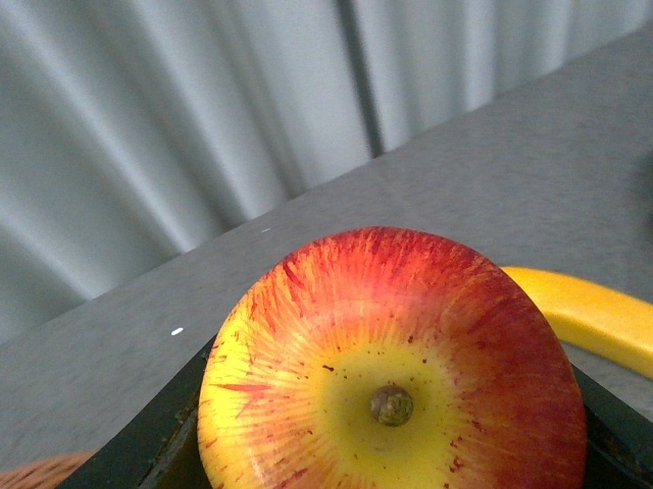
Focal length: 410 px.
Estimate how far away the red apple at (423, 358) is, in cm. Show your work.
Real size ≈ 5.9 cm
Edges: (209, 358), (566, 358)
Apparent size = 566 - 209 = 357 px
Depth = focal length × real size / apparent size = 410 × 5.9 / 357 = 6.8 cm
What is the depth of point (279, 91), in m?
0.41
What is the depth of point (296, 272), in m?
0.07
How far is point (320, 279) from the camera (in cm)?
7.0
